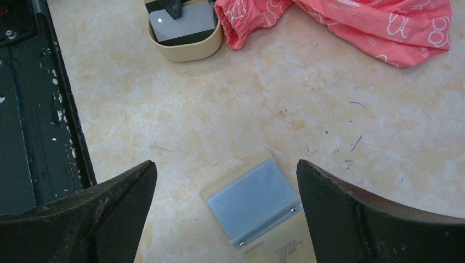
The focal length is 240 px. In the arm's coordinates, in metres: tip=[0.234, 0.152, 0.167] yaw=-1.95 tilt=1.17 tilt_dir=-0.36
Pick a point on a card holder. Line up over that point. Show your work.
Card holder: at (254, 200)
Going straight down, the gripper lands at: (235, 186)
Offset right in the image ~ 0.024 m
Offset up in the image ~ -0.016 m
Image right, in the arm's axes = (cos(yaw), sin(yaw)) = (cos(-1.95), sin(-1.95)) = (-0.370, -0.929)
Image up, in the arm's axes = (-sin(yaw), cos(yaw)) = (0.929, -0.370)
Move = offset right * image right + offset up * image up = 0.024 * (-0.370, -0.929) + (-0.016) * (0.929, -0.370) = (-0.024, -0.016) m
New position = tip + move = (0.234, 0.152) + (-0.024, -0.016) = (0.210, 0.136) m
Length of the move = sqrt((-0.024)**2 + (-0.016)**2) = 0.029 m
Lined up before the move (within 0.02 m)? 0.029 >= 0.02, so no
